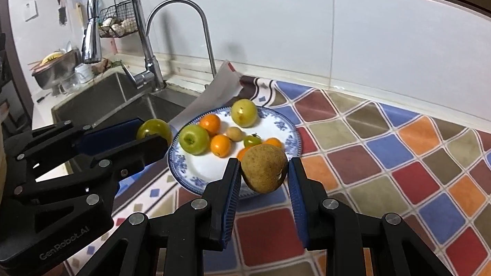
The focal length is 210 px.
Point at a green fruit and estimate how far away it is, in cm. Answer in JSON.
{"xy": [192, 136], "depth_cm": 31.8}
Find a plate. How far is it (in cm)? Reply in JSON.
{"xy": [192, 171], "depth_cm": 29.9}
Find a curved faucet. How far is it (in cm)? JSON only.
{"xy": [91, 50], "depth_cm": 30.1}
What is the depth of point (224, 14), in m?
0.46
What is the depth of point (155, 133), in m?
0.13
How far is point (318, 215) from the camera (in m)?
0.07
